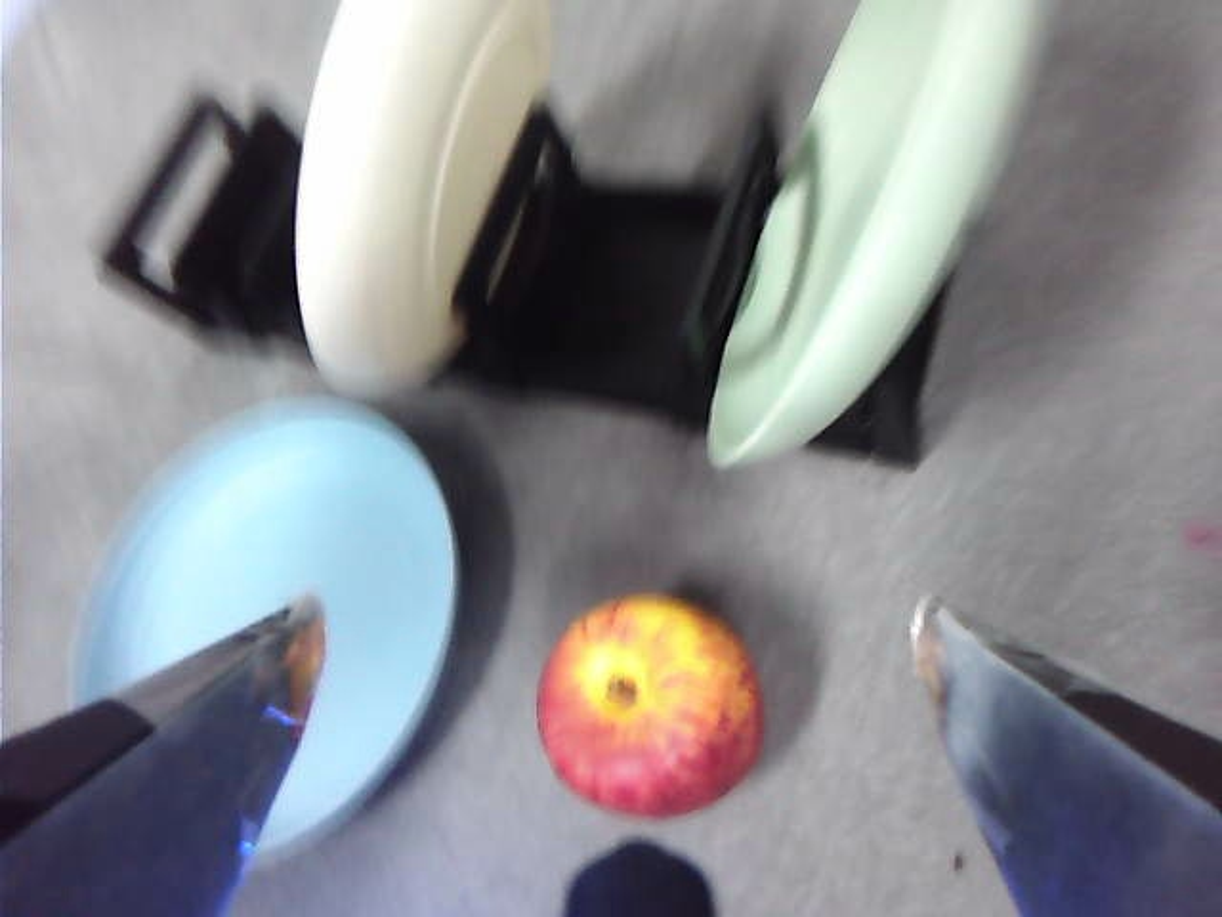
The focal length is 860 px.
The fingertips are twenty centimetres off the work surface.
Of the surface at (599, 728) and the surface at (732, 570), the surface at (732, 570) is lower.
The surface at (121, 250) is seven centimetres above the work surface.
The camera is thirty-two centimetres above the work surface.
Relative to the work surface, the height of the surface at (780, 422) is eleven centimetres.
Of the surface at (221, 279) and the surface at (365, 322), the surface at (221, 279) is lower.
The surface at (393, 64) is seventeen centimetres above the work surface.
